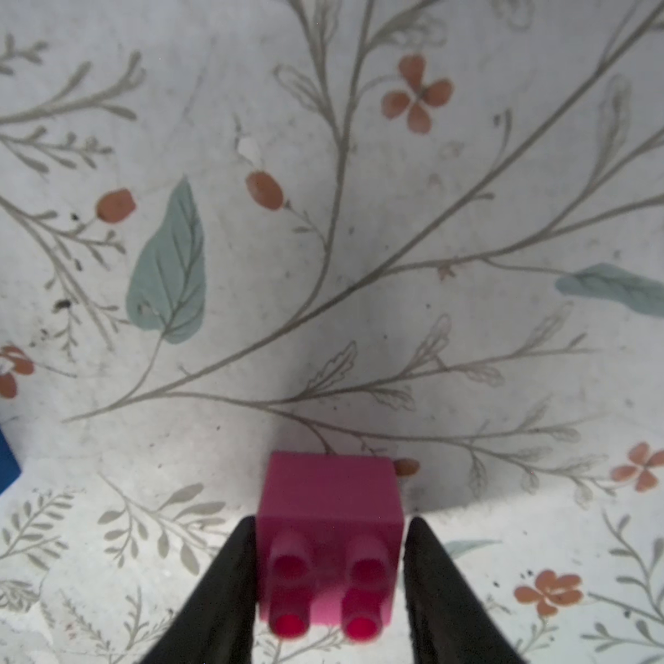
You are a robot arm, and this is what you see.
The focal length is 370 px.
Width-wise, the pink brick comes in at 0.031 m.
